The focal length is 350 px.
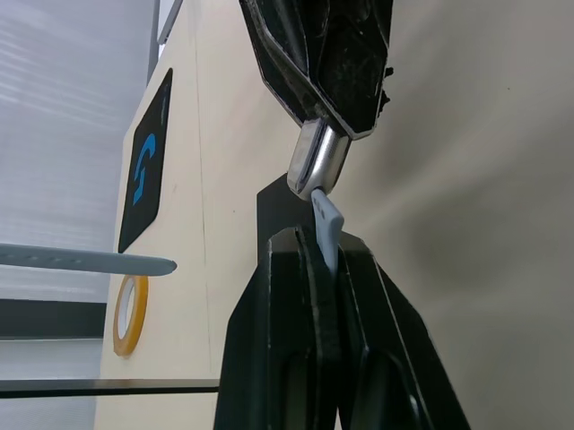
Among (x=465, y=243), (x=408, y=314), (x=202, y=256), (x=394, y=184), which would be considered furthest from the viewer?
(x=202, y=256)

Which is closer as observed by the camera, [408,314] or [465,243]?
[408,314]

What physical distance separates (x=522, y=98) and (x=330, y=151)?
0.253ft

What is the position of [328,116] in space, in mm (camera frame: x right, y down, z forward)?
(9, -20, 72)

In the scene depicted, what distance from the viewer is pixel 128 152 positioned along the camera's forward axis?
2.080ft

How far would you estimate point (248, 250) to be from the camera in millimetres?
234

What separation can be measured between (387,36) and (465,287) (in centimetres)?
8.0

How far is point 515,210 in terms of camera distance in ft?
0.344

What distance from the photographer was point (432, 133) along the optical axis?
0.137 m

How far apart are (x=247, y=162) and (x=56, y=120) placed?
0.825m

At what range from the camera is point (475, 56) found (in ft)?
0.419

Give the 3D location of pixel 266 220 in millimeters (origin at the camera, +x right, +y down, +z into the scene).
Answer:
(-12, 4, 220)

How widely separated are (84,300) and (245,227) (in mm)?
642

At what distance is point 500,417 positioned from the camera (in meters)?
0.095

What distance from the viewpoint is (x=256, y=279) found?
68 mm

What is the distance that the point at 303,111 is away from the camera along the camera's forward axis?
0.259ft

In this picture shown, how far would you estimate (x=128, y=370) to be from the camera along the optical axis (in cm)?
42.7

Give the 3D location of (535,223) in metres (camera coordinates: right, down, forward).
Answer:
(0.071, 0.003, 0.099)

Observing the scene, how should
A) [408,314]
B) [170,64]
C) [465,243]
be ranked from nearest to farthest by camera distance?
[408,314], [465,243], [170,64]

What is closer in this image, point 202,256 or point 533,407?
point 533,407

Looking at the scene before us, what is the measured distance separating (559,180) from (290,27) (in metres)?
0.085

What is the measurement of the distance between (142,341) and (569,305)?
416 mm

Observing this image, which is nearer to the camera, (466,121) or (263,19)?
(263,19)
